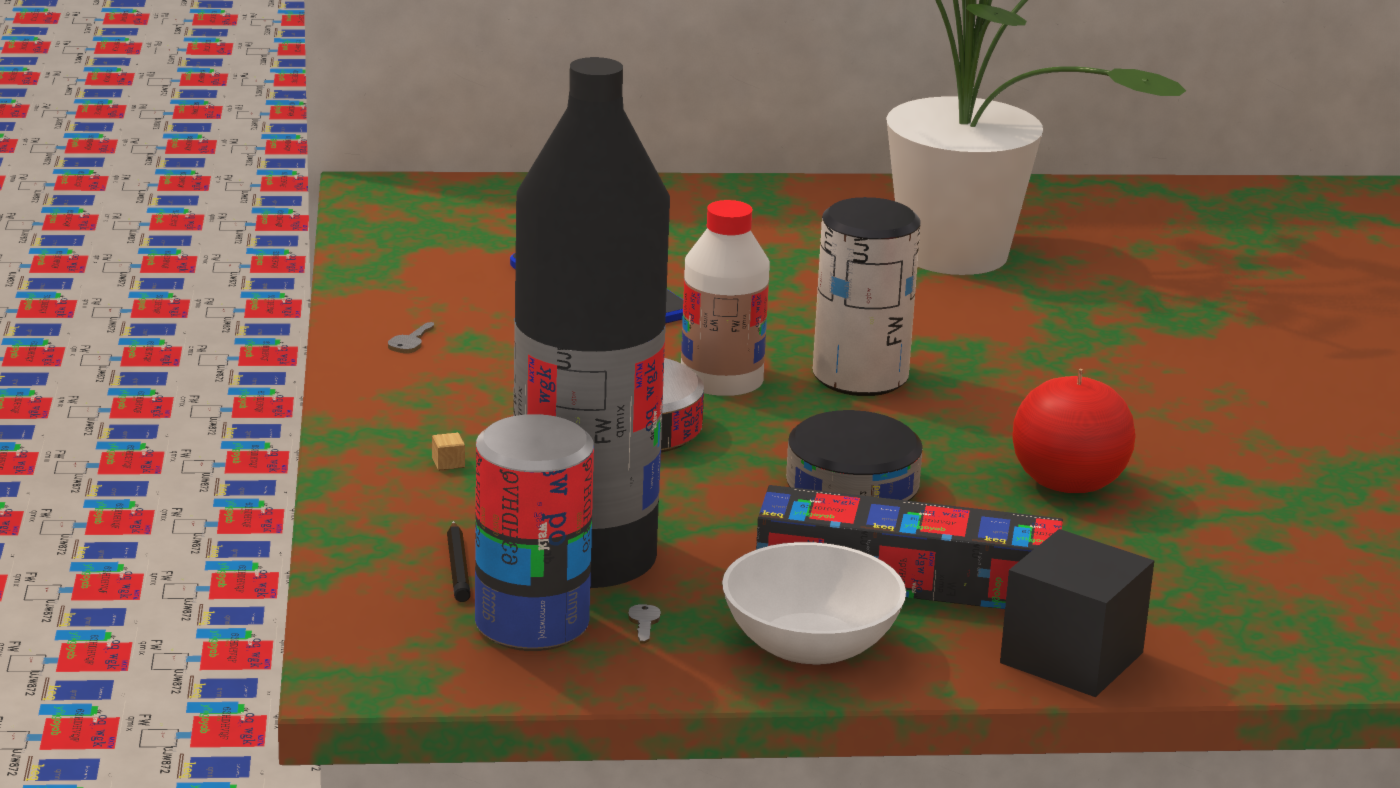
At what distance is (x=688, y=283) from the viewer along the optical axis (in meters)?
1.949

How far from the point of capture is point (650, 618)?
1690 millimetres

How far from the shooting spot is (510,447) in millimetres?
1618

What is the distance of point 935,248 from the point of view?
2.160 metres

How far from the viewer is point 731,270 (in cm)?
193.0

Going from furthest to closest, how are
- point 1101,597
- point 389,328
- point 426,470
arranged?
point 389,328
point 426,470
point 1101,597

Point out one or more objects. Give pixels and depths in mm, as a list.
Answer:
- can [866,296]: 1938 mm
- bottle [726,303]: 1937 mm

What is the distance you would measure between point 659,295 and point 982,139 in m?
0.532

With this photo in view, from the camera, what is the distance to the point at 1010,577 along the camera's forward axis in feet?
5.383

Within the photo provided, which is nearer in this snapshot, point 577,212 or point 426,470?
point 577,212

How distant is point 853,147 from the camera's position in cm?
233.6

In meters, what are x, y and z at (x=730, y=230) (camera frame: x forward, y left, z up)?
(1.929, -0.020, 0.108)

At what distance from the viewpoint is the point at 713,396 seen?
196.6cm

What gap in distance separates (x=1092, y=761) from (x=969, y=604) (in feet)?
3.075

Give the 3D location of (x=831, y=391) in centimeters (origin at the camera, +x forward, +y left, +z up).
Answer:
(198.0, -9.0, 0.2)

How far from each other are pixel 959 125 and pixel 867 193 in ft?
0.552

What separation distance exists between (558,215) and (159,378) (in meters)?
2.324
